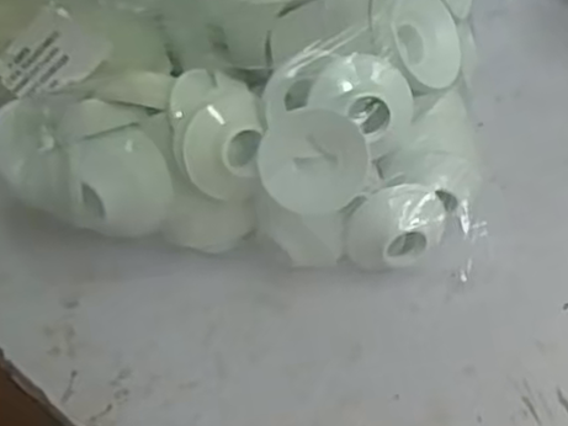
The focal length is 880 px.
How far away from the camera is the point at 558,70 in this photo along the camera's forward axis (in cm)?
56.0

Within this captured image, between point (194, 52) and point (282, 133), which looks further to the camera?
point (194, 52)

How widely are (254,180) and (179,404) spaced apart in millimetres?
126

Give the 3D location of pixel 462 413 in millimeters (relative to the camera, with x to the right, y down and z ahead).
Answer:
(90, 101, 435)

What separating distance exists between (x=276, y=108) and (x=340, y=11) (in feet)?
0.212

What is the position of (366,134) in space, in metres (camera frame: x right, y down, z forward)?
(0.043, -0.041, 0.456)

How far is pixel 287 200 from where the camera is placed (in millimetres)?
465

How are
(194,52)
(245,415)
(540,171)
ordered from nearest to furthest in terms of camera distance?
(245,415) < (540,171) < (194,52)

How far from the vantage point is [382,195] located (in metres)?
0.461

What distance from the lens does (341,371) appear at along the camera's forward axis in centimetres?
46.6

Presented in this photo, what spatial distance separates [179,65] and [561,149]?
9.80 inches

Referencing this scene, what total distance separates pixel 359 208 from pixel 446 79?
9.8 cm

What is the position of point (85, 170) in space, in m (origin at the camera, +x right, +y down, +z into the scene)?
(-0.100, -0.022, 0.475)

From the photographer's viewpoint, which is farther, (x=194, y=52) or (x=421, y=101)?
(x=194, y=52)

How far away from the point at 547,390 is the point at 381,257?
11.0 cm

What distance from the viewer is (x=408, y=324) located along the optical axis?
472 mm

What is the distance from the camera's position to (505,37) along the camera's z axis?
1.943 feet

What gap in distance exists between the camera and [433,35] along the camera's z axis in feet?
1.636

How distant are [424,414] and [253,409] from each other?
9.0cm

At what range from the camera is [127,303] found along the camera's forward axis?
531 mm

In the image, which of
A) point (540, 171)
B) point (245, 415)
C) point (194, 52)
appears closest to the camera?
point (245, 415)

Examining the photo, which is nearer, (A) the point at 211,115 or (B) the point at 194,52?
(A) the point at 211,115

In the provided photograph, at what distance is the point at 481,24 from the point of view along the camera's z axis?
60.5 centimetres
